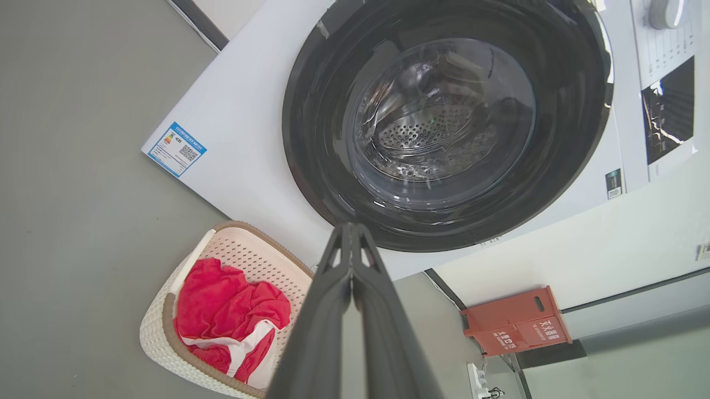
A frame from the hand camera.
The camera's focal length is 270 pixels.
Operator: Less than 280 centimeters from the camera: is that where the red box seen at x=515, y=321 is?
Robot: yes
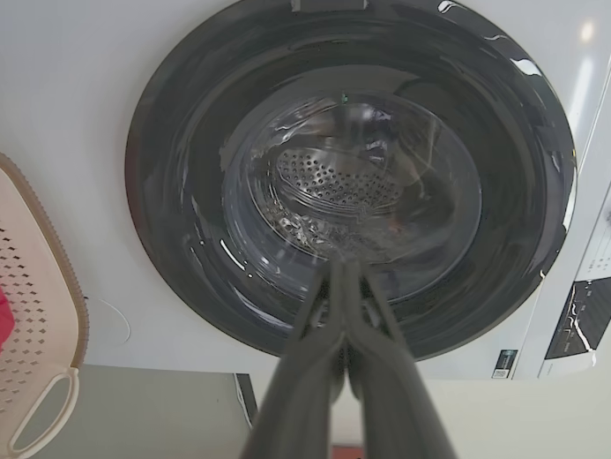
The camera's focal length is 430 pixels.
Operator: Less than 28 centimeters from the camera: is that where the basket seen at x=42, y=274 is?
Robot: no
